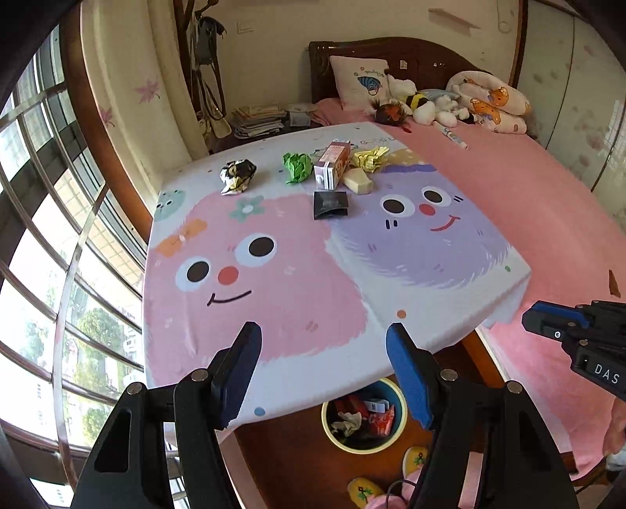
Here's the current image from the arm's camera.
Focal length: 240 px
1. Would the black pouch make it through a 10 cm-wide passage? True or false?
true
2. Please tell me the depth of the yellow wrapper at column 369, row 157 as seen from the camera. [cm] Reply in plain English.
The camera is separated from the yellow wrapper at column 369, row 157 by 46.7 cm.
3. What's nearer the camera in this picture, the blue bin or the black pouch? Reply in plain English.
Out of the blue bin and the black pouch, closest to the camera is the black pouch.
4. What distance is the beige block from the camera at, in cm? Reply in plain English.
The distance between the lens and the beige block is 43.3 cm.
5. Tell me the distance from the camera to the crumpled black-and-white wrapper at column 236, row 176. [cm] Reply in plain English.
Measured from the camera, the crumpled black-and-white wrapper at column 236, row 176 is 44.1 cm away.
6. Farther one, the pink carton or the cartoon-print table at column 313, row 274? Reply in plain English.
Of the two, the pink carton and the cartoon-print table, the farther is the pink carton.
